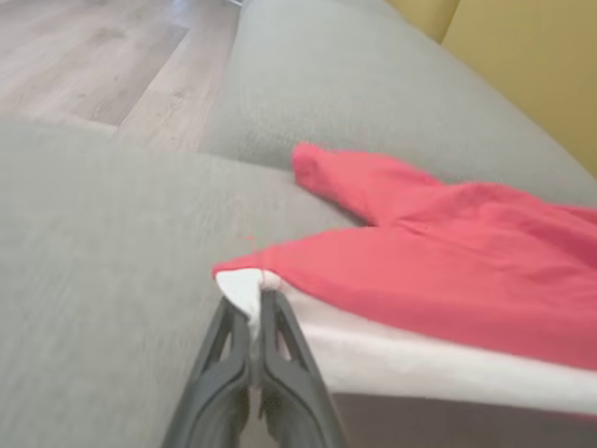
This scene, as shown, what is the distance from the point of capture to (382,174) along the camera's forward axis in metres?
0.339

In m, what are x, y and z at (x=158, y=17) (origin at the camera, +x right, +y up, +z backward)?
(-0.675, 0.993, -2.147)

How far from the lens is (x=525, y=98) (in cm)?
98.2

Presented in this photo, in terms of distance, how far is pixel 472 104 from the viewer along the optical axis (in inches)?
28.73

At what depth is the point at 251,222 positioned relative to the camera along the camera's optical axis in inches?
10.69

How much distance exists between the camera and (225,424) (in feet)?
0.216

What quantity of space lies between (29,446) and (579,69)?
3.275ft

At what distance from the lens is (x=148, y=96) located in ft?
4.420

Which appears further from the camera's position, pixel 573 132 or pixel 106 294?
pixel 573 132

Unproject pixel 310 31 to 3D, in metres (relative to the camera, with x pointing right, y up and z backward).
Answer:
(0.020, 0.363, -0.874)

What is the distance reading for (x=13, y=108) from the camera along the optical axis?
1050 millimetres

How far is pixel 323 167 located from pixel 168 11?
2348 millimetres

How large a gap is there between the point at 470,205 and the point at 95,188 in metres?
0.242

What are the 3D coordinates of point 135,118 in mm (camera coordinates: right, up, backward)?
(-446, 288, -1194)

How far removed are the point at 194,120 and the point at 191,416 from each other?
51.62 inches

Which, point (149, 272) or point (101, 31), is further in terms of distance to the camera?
point (101, 31)

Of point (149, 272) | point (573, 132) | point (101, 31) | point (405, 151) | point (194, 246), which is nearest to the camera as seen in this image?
point (149, 272)

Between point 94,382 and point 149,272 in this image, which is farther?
point 149,272

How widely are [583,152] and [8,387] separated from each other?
88.4 centimetres

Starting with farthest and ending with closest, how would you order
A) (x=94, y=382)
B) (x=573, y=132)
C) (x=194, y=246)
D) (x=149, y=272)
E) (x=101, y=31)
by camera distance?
(x=101, y=31), (x=573, y=132), (x=194, y=246), (x=149, y=272), (x=94, y=382)

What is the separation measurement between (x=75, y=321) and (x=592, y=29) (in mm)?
992

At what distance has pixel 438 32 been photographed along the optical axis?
5.086 ft

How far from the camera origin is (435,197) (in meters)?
0.311
